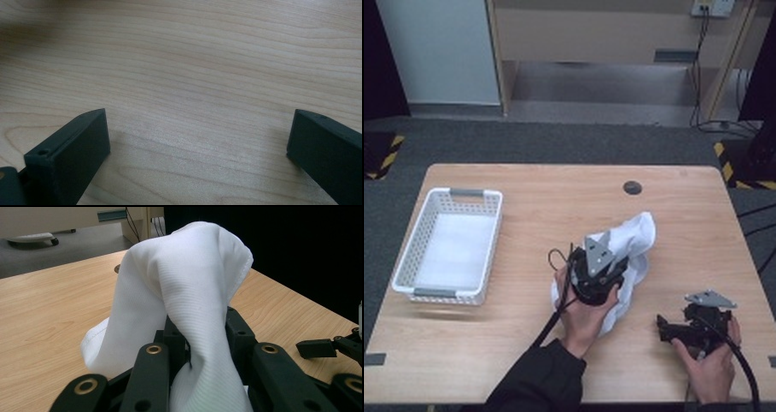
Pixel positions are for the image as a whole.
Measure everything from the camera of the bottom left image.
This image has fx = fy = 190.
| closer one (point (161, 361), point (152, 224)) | Point (161, 361). |
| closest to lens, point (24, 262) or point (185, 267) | Point (185, 267). |
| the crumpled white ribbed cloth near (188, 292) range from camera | 0.077 meters. |
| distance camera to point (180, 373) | 0.079 meters. |
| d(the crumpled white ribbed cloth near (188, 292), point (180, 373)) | 0.035 meters. |
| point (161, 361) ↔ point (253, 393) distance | 0.037 meters. |
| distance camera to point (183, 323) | 0.075 meters. |
